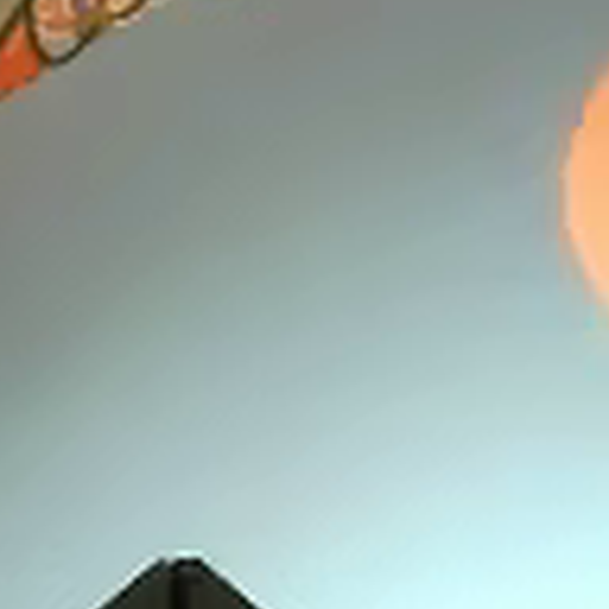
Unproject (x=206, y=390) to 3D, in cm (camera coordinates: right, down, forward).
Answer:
(-3.6, 3.2, 56.7)

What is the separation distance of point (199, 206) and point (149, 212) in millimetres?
22

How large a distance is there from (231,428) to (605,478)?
0.439 ft

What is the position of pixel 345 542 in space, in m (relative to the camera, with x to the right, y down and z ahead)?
(0.014, 0.081, 0.523)

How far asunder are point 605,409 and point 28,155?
26.9 centimetres

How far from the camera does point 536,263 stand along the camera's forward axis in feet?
1.83

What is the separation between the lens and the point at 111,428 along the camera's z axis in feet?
1.87

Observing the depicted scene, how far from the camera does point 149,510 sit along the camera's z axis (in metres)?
0.55

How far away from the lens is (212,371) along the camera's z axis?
57.0cm

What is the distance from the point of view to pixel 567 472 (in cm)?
51.1

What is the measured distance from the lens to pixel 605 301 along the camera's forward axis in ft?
1.76

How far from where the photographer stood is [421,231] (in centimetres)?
57.9

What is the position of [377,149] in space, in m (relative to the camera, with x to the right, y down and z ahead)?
(0.028, -0.060, 0.603)

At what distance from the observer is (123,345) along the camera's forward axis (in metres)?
0.59

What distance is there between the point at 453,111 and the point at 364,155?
0.04 metres

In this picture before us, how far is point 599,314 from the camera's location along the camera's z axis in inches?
21.14

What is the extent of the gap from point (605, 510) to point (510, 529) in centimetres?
3.1

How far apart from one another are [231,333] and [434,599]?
131mm
